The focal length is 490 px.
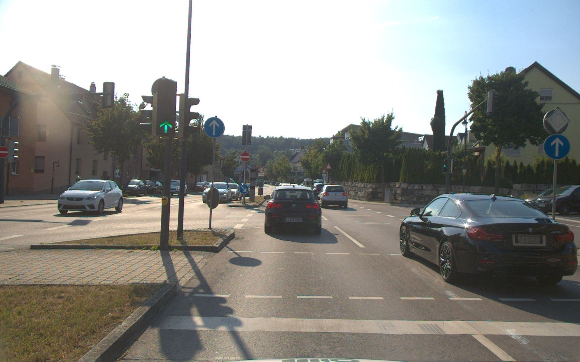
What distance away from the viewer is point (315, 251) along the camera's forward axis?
35.7ft

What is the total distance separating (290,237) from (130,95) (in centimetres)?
3564

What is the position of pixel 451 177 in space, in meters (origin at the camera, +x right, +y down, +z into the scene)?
(12.43, -0.02, 38.66)

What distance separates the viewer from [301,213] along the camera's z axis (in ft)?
46.5

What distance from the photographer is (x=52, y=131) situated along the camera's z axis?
138 feet

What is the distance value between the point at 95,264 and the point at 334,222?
1204 centimetres

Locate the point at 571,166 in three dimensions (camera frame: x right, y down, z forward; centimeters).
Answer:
(2137, -81, 3769)

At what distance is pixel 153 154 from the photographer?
189 feet

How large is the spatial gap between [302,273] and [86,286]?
346cm

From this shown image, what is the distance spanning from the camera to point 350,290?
22.9ft

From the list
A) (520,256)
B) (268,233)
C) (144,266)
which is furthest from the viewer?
(268,233)

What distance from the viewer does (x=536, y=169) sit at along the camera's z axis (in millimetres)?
37534

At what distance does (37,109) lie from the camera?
42.1 meters

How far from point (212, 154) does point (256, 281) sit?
66636 mm

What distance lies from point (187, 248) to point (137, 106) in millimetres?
38058

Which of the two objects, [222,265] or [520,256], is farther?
[222,265]

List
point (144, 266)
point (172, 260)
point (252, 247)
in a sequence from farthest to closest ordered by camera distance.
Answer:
point (252, 247) → point (172, 260) → point (144, 266)

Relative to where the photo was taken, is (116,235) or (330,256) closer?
(330,256)

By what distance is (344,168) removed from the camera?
198 ft

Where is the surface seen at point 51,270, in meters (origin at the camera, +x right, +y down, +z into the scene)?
(-3.96, 1.43, 7.95)

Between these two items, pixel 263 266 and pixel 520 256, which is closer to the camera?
pixel 520 256

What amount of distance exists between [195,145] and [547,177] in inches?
1919

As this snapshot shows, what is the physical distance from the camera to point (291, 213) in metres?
13.9
